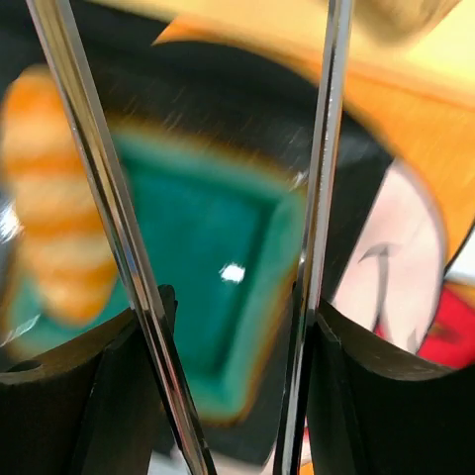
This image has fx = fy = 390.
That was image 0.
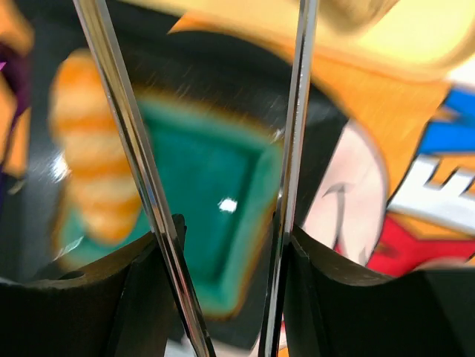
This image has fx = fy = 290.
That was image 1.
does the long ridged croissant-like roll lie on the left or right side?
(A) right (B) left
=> B
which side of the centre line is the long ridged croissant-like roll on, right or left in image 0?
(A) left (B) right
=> A
